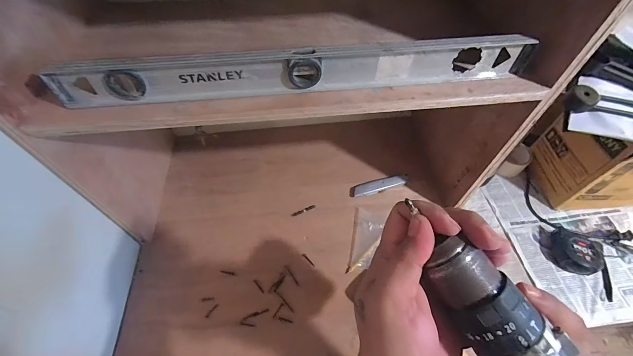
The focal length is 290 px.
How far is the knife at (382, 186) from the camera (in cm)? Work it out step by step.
Edge pixels: (349, 193), (407, 178)
True span across the view ~ 15.0 cm
Apparent span = sqrt((407 - 349)**2 + (193 - 178)**2) = 60 px
Depth = focal length * true span / apparent span = 290 * 15.0 / 60 = 72.5 cm
